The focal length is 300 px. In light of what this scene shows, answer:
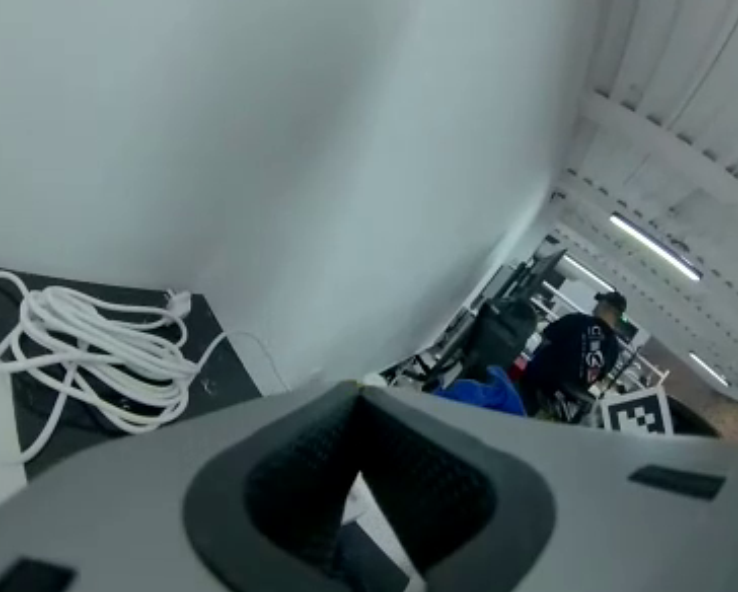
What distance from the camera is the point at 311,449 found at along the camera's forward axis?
0.09 meters

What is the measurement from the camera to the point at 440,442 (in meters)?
0.08

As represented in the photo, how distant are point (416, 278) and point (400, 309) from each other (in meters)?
0.29

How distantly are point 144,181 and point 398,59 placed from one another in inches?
25.26

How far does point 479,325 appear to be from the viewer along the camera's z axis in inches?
95.75

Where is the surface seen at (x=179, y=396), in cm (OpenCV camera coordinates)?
(-29.6, 16.9, 44.2)

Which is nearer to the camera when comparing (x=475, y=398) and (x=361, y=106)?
(x=475, y=398)

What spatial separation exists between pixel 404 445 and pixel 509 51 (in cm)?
143.1

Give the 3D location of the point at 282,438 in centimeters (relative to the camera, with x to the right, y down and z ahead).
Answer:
(-2.2, 3.7, 7.6)

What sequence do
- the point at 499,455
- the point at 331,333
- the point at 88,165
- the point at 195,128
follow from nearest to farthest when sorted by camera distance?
the point at 499,455 < the point at 88,165 < the point at 195,128 < the point at 331,333

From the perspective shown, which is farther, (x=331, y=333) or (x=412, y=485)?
(x=331, y=333)

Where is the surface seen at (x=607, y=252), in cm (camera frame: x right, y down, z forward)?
(439.6, -63.3, 482.8)

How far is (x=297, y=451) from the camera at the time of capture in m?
0.08

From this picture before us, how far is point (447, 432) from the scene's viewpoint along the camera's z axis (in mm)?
80

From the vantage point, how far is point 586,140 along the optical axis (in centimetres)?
330.3

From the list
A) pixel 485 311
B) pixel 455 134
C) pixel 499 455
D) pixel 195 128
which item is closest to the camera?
pixel 499 455

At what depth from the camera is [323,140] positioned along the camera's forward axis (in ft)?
2.14

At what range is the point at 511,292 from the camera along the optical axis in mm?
3444

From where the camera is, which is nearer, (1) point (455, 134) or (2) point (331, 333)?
(1) point (455, 134)

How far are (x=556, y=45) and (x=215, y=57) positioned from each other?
6.131 ft

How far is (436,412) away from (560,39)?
2.11 m

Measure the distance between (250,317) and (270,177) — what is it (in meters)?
0.47

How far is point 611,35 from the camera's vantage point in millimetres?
1766
